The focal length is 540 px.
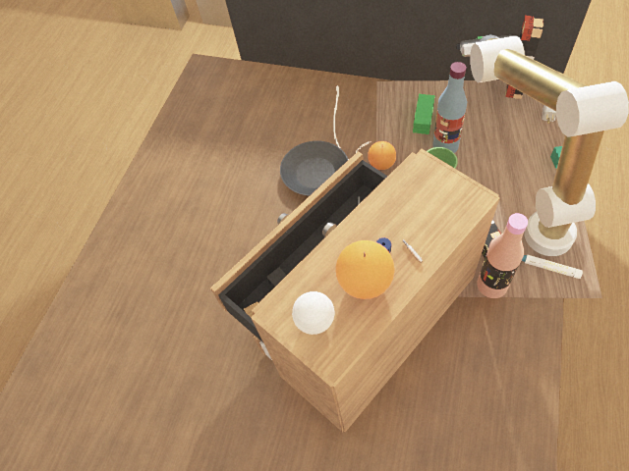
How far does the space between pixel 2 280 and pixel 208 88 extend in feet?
3.594

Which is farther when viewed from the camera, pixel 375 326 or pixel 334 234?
pixel 334 234

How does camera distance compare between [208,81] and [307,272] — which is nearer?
[307,272]

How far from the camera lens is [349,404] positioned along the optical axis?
838 millimetres

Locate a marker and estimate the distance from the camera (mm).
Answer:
(552, 266), 1044 mm

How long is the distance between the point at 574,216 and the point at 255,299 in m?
0.601

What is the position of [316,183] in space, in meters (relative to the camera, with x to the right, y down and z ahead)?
(0.006, -0.115, 1.222)

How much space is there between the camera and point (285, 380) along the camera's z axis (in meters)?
0.989

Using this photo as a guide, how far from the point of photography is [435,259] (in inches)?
31.03

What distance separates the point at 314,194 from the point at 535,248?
464 mm

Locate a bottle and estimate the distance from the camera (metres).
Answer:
(502, 258), 0.918 metres

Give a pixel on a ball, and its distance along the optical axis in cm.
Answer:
(313, 313), 70.5 cm

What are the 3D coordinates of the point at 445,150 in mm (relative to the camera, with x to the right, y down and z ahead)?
(276, -179, 1130)

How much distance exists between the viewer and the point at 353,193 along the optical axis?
3.540ft

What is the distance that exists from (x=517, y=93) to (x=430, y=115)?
0.232 meters

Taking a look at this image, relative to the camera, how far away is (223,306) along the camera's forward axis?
0.957 m

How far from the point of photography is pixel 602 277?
67.95 inches

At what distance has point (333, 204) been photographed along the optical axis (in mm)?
1039

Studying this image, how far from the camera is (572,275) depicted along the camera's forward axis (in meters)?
1.036

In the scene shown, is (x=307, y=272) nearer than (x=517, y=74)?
Yes
